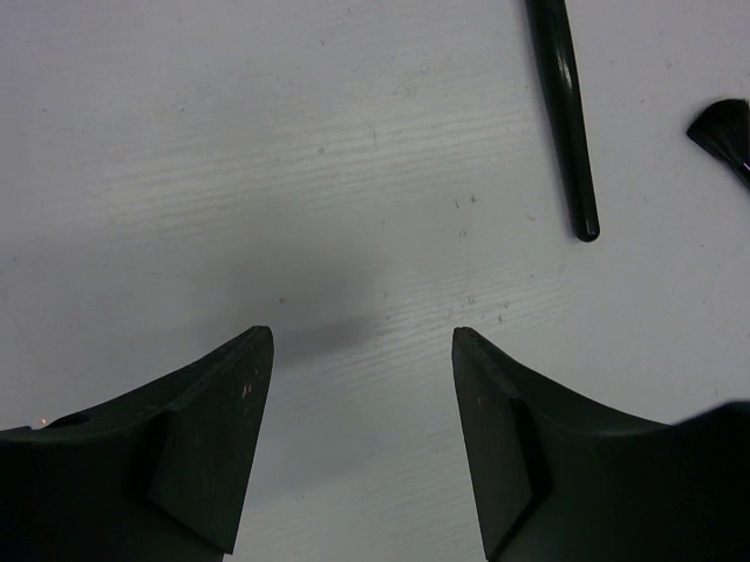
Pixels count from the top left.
Along the approach vector, what's the offset from the TCP to the black brush handle at (560, 88)?
Answer: ~10.8 cm.
Left of the end effector or right of it, where's the black brush handle at (560, 88)?
Answer: Right.
